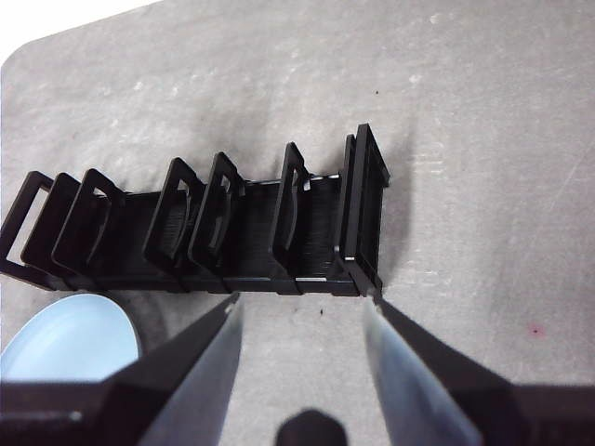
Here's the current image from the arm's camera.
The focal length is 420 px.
Q1. What is the distance that the fingertips are from the blue plate seen at (x=70, y=339)? Use millimeters.
A1. 412

Q2. Would you say the plate rack seen at (x=215, y=224) is less than 200 mm from the gripper's fingertips?
A2. nope

